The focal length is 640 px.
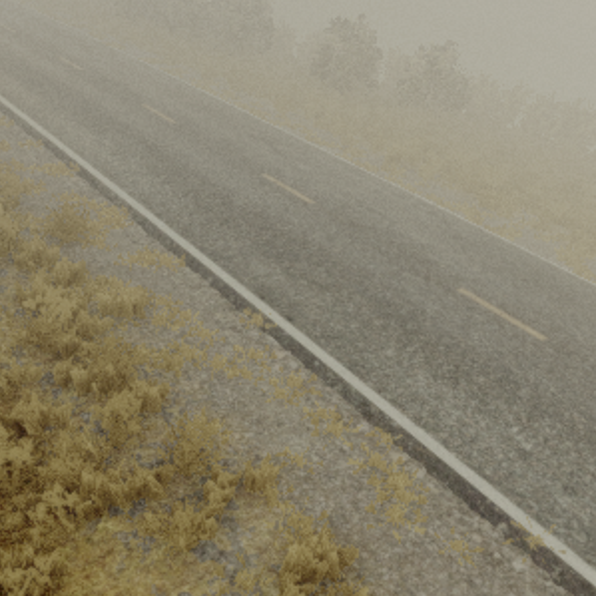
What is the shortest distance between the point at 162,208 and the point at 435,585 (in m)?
8.78

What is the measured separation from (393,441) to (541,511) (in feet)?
5.77

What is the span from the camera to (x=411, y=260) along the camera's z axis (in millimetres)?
11999

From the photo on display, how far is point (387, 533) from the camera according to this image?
20.1ft

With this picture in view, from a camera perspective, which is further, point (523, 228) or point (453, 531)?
point (523, 228)

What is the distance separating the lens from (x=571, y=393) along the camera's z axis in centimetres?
873

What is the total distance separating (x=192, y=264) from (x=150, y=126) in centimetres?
763

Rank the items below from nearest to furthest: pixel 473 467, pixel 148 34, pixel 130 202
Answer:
pixel 473 467, pixel 130 202, pixel 148 34

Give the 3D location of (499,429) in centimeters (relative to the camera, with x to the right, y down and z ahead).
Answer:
(247, 164, 773)

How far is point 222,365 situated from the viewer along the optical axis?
320 inches

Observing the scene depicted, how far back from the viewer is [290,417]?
7.52 metres

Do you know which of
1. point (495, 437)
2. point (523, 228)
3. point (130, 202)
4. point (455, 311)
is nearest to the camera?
point (495, 437)

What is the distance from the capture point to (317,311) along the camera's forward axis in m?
9.64

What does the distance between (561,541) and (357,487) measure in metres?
2.10

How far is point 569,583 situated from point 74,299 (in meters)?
6.39

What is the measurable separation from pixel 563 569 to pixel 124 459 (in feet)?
14.4

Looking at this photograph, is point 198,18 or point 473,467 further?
point 198,18

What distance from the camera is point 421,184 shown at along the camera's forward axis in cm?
1784

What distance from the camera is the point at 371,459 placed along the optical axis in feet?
22.6

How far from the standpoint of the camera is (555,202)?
18294 mm

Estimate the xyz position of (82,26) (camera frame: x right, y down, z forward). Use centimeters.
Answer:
(-990, -1223, 3077)
